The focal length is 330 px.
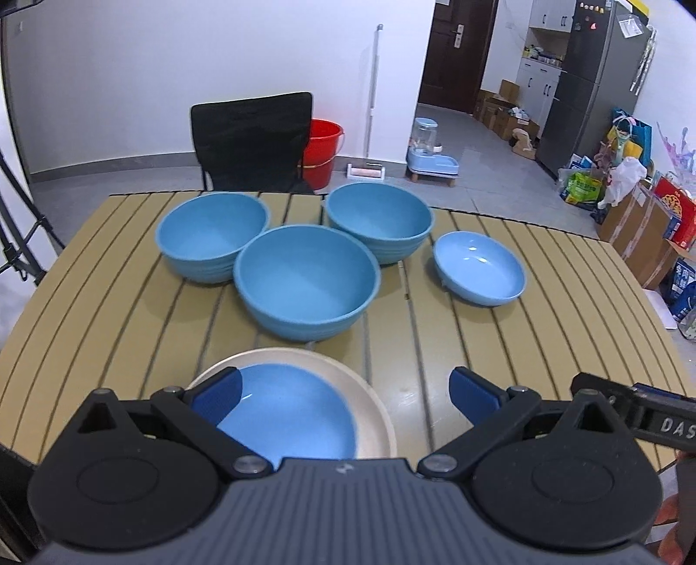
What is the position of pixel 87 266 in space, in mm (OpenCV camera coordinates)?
(-415, -38, 396)

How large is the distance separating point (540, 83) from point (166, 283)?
381.9cm

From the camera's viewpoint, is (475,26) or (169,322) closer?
(169,322)

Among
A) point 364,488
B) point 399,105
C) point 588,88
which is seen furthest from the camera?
point 588,88

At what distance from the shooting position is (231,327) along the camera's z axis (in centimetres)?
35.4

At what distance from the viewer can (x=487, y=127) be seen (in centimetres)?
304.1

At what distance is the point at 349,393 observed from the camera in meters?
0.295

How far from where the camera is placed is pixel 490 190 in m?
1.823

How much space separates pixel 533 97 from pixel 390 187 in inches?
139.61

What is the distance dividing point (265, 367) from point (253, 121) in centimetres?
77.3

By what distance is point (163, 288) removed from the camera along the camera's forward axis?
1.259ft

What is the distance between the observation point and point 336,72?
1.332 m

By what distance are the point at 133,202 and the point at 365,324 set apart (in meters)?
0.515

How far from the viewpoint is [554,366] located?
354 millimetres

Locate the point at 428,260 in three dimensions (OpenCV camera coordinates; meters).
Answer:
(0.119, -0.044, 0.469)

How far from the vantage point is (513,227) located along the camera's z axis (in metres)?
0.576

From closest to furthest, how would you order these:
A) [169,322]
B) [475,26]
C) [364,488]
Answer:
1. [364,488]
2. [169,322]
3. [475,26]

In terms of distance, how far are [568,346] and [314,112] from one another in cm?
157.0

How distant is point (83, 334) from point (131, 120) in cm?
183.4

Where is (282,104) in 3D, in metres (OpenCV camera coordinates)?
(-0.186, -0.527, 0.802)

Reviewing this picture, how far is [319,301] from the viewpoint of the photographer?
0.389 m

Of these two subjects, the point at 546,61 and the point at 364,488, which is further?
the point at 546,61

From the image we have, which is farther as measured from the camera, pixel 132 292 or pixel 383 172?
pixel 383 172
